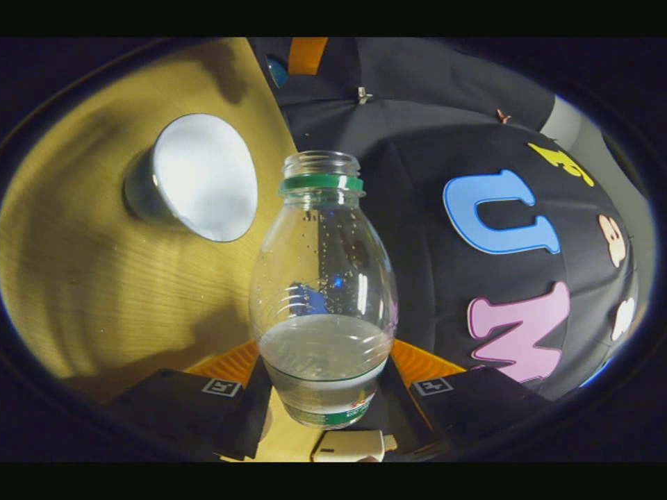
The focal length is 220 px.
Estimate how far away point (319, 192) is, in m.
0.078
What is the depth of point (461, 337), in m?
0.381
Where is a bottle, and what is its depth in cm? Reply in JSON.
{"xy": [323, 278], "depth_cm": 7.4}
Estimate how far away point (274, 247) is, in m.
0.079
